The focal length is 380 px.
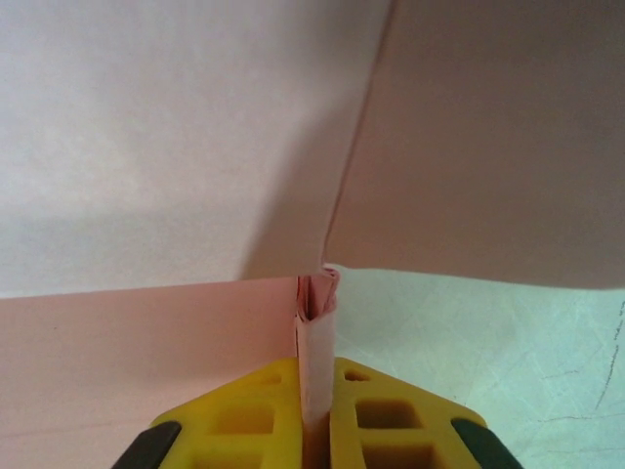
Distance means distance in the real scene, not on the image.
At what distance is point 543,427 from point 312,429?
0.323 ft

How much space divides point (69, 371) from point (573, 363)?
14.7 cm

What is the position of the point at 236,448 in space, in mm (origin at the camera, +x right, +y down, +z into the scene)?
(-11, 33, 59)

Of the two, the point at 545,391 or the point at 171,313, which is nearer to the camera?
the point at 171,313

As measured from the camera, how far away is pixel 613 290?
0.117m

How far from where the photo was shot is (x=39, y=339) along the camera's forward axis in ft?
0.308

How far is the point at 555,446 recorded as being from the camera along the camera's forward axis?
0.415 feet

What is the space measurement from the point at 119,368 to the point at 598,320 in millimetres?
141

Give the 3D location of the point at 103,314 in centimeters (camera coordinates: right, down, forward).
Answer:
(-5.1, 2.0, 9.5)

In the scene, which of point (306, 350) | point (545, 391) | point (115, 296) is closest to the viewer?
point (306, 350)

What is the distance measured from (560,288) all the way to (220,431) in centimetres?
10.4

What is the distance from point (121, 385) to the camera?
9.9 centimetres

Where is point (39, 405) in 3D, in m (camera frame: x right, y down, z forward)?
(-0.068, 0.043, 0.097)

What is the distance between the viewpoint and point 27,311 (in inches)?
3.62

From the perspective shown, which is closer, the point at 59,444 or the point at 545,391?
the point at 59,444

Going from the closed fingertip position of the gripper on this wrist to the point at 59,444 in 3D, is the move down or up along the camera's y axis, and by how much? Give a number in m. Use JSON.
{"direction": "down", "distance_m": 0.020}

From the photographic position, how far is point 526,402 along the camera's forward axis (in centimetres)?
12.1

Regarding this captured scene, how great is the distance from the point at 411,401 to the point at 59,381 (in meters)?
0.087

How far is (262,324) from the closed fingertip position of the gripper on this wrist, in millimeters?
20

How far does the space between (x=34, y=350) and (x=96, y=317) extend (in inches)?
0.67

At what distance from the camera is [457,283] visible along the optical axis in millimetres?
109

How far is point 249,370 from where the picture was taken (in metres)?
0.104

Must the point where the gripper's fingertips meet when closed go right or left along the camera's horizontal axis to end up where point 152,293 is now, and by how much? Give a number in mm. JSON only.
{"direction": "left", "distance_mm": 40}

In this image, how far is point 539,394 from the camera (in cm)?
12.1

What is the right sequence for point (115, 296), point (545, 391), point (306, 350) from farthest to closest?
point (545, 391) > point (115, 296) > point (306, 350)

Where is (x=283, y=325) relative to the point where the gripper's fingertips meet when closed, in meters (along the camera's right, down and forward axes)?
(-0.008, -0.011, 0.010)

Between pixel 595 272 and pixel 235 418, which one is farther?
pixel 595 272
